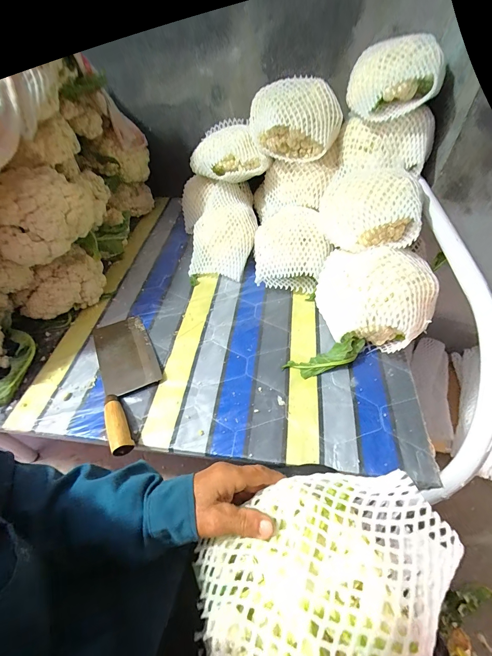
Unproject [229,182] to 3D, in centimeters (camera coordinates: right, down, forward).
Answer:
(-3.8, -34.1, 73.1)

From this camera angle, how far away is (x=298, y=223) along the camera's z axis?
0.650 metres

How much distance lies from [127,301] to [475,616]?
0.997 metres

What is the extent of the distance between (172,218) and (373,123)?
1.755 feet

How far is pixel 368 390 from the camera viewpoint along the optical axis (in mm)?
531

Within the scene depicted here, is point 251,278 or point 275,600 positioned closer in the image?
point 275,600

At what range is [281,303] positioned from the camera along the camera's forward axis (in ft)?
2.204

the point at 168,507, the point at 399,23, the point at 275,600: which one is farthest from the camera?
the point at 399,23

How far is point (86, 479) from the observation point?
325mm

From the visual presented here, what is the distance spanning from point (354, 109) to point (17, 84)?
591 mm

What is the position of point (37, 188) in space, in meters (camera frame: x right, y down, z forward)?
(-0.334, -0.224, 0.497)

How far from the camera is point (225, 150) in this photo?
25.76 inches

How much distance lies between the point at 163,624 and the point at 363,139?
82.1cm

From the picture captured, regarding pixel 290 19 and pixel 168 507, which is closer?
pixel 168 507

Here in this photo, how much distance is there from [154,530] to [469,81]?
82.3 cm

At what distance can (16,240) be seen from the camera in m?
0.500

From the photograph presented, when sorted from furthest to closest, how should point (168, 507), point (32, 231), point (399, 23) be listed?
point (399, 23) > point (32, 231) > point (168, 507)

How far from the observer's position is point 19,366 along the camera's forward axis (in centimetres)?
53.1

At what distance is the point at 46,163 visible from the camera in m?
0.538

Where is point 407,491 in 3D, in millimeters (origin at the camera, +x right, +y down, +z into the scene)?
(161, 162, 309)

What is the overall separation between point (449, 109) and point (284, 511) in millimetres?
776

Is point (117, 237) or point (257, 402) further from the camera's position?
point (117, 237)

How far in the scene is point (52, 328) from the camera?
613mm
